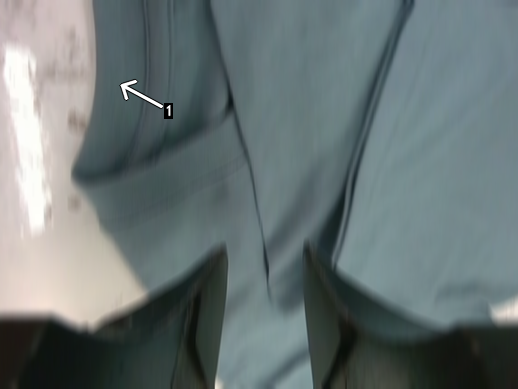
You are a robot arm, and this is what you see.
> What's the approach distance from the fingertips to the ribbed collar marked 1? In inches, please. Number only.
1.8
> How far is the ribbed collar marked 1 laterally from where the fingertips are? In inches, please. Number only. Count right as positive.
-2.1
